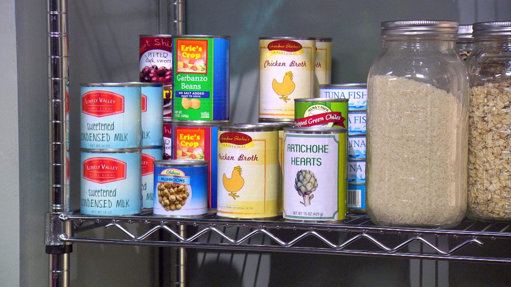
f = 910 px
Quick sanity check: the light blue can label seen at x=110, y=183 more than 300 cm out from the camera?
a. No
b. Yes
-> a. No
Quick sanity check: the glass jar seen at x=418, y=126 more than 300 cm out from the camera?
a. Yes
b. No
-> b. No
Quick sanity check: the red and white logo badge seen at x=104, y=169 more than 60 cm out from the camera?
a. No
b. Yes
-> b. Yes
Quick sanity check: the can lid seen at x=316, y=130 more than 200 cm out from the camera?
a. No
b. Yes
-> a. No
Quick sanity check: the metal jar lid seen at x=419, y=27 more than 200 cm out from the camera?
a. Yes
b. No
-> b. No
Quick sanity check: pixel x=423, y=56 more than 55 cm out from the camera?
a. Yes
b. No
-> a. Yes
